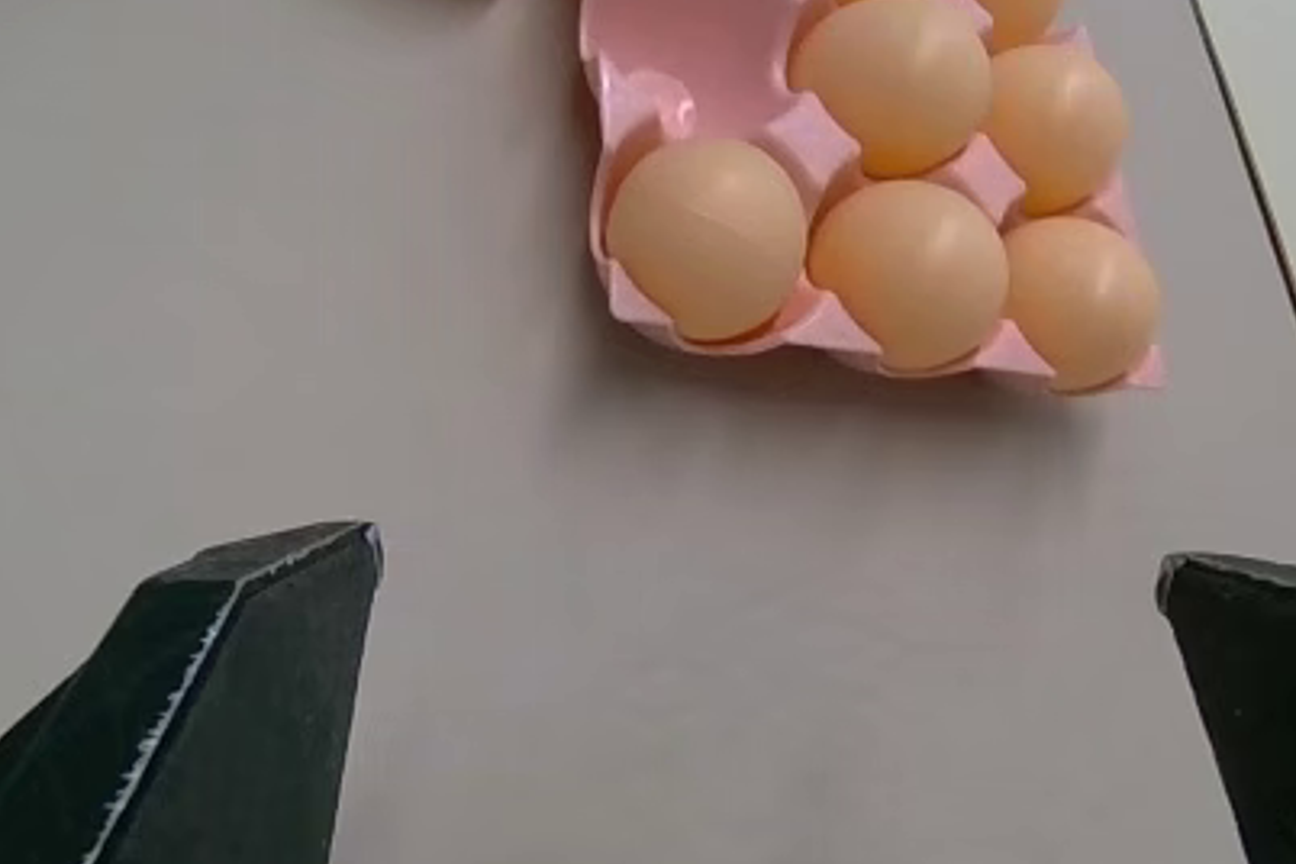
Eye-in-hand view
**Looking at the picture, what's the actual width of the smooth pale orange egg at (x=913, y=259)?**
My estimate is 3.9 centimeters.

